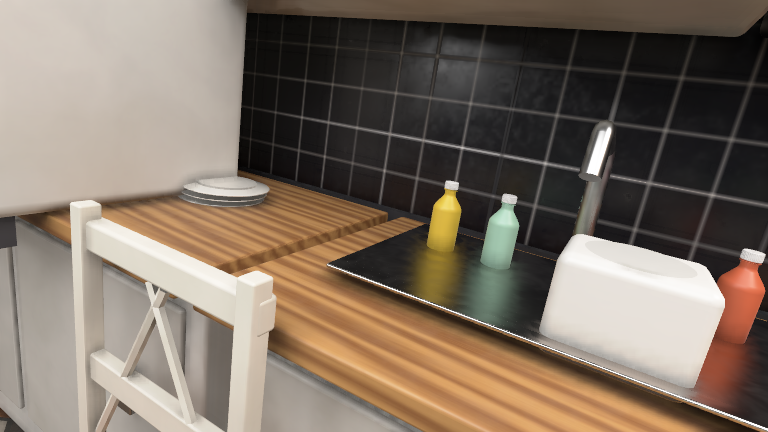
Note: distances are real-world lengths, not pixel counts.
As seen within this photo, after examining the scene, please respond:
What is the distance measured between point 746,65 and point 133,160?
1499mm

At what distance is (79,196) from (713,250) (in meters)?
1.551

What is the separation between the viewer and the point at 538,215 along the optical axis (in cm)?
126.4

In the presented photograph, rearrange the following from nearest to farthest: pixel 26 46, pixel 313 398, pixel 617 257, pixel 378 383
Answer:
pixel 378 383 → pixel 617 257 → pixel 313 398 → pixel 26 46

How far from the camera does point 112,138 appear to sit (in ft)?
3.490

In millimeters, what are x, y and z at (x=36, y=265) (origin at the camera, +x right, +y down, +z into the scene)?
(-997, 142, 1237)

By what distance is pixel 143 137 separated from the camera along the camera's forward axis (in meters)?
1.130

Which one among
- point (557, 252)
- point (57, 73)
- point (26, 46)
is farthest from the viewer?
point (557, 252)

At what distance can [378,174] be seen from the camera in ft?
4.963

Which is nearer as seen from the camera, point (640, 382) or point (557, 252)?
point (640, 382)

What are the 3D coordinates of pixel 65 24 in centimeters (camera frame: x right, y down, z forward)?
(-68.1, -40.9, 92.2)

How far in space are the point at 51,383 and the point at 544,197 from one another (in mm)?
1579

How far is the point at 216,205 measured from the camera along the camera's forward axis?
49.21 inches

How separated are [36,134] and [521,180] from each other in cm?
120.5

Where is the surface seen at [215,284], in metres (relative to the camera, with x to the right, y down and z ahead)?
(-0.249, 0.101, 0.638)

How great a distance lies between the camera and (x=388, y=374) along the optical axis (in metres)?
0.598

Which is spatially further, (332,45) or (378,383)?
(332,45)

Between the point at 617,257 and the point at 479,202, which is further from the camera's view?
the point at 479,202

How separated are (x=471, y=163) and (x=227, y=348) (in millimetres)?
860

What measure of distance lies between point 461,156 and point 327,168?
20.76 inches

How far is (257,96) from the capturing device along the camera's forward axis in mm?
1738

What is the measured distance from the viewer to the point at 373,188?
153.2 centimetres

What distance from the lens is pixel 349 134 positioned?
154.7 centimetres
